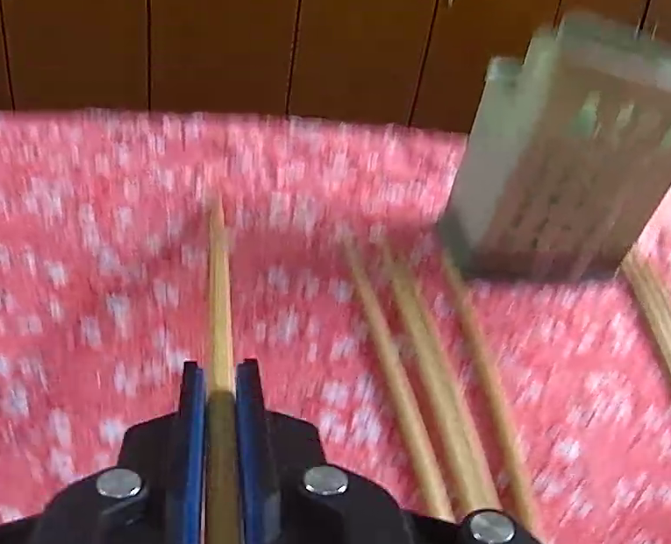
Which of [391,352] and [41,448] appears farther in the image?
[391,352]

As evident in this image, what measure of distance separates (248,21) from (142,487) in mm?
1354

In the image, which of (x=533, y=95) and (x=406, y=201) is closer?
(x=533, y=95)

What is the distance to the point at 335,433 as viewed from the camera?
216mm

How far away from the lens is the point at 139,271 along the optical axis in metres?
0.255

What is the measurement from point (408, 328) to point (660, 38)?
1890 millimetres

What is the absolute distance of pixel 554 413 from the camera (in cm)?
24.5

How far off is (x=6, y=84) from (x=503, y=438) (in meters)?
1.439

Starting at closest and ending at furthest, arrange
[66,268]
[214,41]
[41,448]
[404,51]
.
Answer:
[41,448] → [66,268] → [214,41] → [404,51]

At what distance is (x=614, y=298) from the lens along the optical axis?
321 millimetres

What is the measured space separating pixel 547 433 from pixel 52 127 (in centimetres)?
36.1

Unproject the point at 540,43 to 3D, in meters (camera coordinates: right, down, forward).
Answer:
(0.095, -0.097, 0.212)

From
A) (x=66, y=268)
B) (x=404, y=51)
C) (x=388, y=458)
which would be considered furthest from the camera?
(x=404, y=51)

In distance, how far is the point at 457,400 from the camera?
23.3cm

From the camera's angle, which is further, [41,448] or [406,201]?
[406,201]

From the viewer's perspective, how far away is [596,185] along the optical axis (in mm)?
265

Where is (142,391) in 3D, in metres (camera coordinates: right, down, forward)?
(-0.078, 0.050, 0.208)

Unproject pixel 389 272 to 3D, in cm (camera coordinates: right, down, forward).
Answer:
(3.0, 0.0, 29.1)

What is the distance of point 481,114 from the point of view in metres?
0.274

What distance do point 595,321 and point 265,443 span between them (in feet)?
0.885

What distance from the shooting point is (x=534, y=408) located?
24.5 centimetres

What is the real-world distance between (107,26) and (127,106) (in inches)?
9.40

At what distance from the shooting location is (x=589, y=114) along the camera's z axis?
230 millimetres
